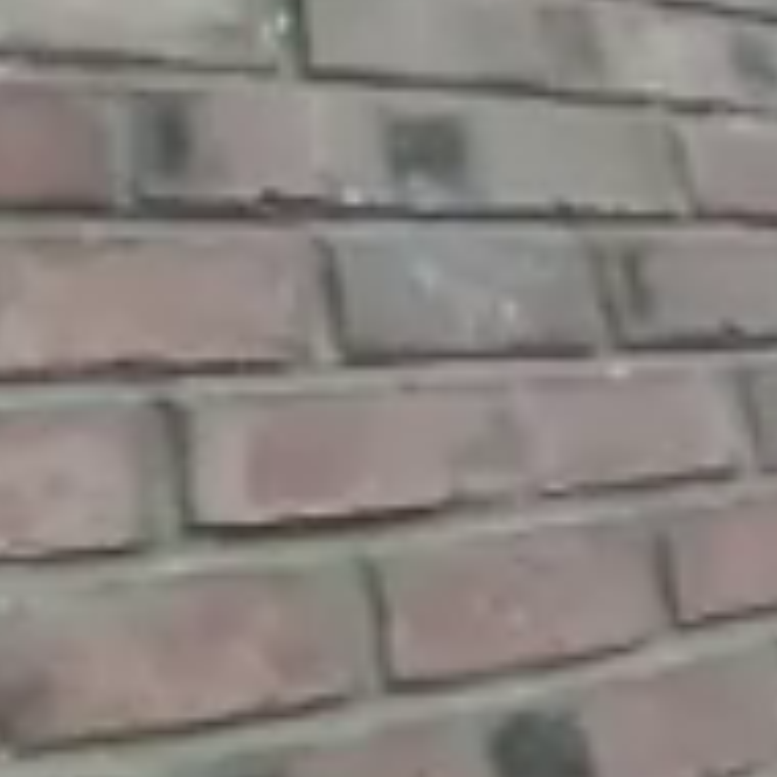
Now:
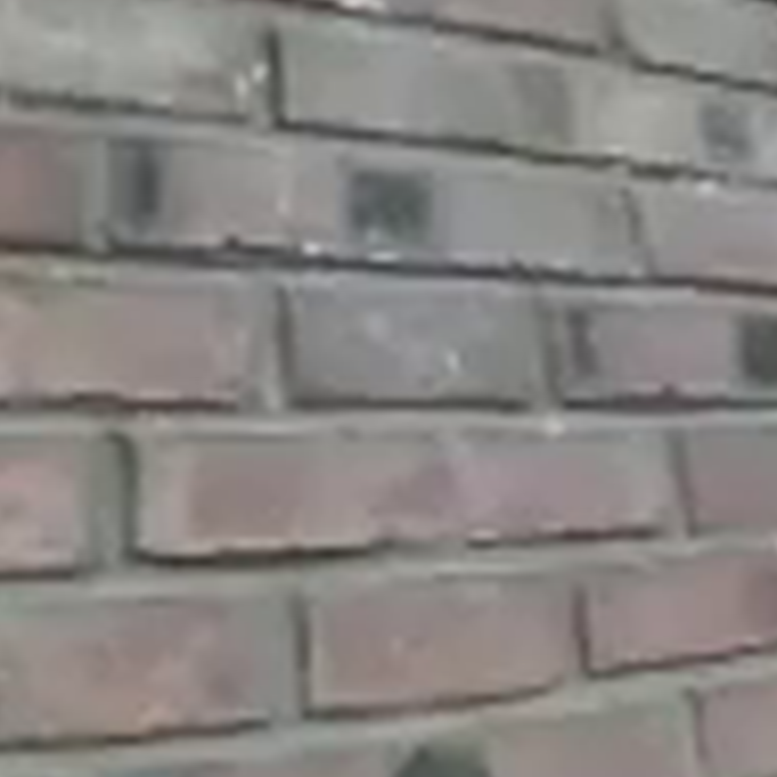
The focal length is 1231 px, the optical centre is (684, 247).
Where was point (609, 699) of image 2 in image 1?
[700, 652]
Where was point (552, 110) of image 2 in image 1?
[582, 49]
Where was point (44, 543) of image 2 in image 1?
[95, 521]
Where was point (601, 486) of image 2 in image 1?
[670, 429]
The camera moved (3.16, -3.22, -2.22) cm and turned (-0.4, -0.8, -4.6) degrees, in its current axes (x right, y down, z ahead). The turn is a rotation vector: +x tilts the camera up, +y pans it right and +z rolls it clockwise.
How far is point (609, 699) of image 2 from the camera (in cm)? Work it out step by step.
Match in image 1: (700, 652)
Lens distortion: too large to triangulate
Depth by eye ≈ 49.6 cm
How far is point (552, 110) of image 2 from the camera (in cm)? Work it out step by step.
Match in image 1: (582, 49)
Lens distortion: small
Without the rotation = (582, 49) rotated by (0.4, 0.8, 4.6) degrees = (616, 34)
Disparity in y = 34 - 110 = -76 px
Pixels from centre = 34 - 247 = -213 px
Depth = (focal length · move down - pixels from centre · move ahead) / disparity = (1231 · (-3.22) - (-213) · (-2.22)) / (-76) = (-3963.82 - 472.86) / (-76) = -4436.68 / (-76) = 58.4 cm
